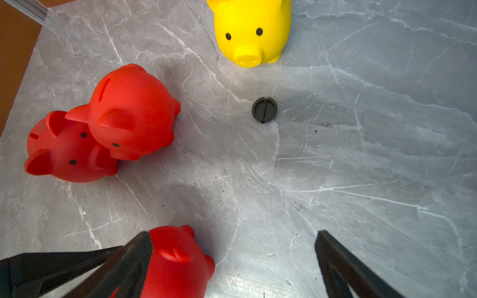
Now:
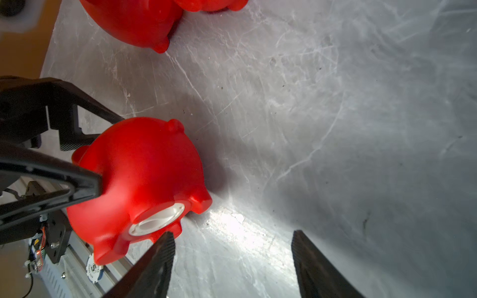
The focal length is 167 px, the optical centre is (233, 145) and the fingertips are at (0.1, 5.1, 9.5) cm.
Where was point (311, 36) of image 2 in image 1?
[215, 168]
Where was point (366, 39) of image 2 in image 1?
[244, 172]
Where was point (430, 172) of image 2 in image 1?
[288, 258]
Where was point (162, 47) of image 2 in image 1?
[112, 170]
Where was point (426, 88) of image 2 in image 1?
[277, 204]
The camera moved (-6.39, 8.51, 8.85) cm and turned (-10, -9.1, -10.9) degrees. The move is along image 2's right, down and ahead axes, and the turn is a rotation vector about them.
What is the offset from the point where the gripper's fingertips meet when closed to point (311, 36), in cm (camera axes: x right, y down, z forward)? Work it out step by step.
Match in image 1: (215, 168)
Lens distortion: small, but non-square pixels can throw off triangulation
Depth: about 16.3 cm
Right of the camera: about 7.6 cm
Down from the camera: about -9.9 cm
From the fingertips = (right, down, depth) - fingertips = (7.6, -9.9, 16.3) - (0.1, 5.1, 9.5) = (7.5, -15.0, 6.8) cm
Between the fingers? no
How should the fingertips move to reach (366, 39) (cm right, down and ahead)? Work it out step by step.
Match in image 1: (244, 172)
Lens distortion: small, but non-square pixels can throw off triangulation
Depth: about 14.3 cm
Right of the camera: about 11.4 cm
Down from the camera: about -8.5 cm
From the fingertips = (right, down, depth) - fingertips = (11.4, -8.5, 14.3) - (0.1, 5.1, 9.5) = (11.3, -13.6, 4.8) cm
Between the fingers? no
